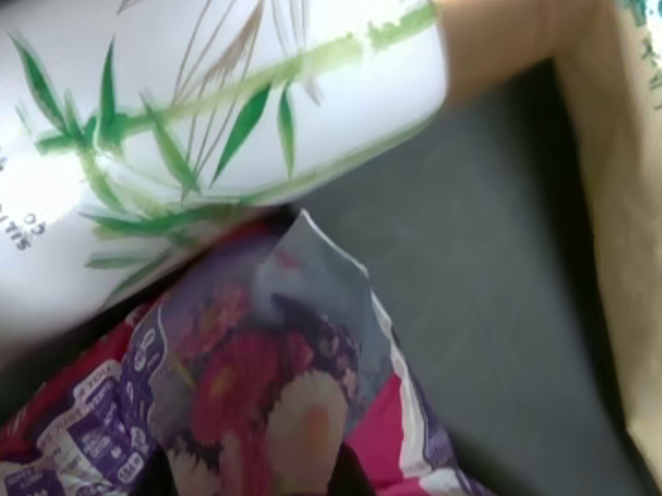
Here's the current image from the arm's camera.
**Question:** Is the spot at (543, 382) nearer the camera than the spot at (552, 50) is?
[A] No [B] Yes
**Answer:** [A] No

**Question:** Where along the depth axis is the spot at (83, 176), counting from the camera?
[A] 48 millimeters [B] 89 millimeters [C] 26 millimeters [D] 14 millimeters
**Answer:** [B] 89 millimeters

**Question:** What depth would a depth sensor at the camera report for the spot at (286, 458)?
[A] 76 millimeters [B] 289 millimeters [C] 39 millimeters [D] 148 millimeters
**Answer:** [A] 76 millimeters

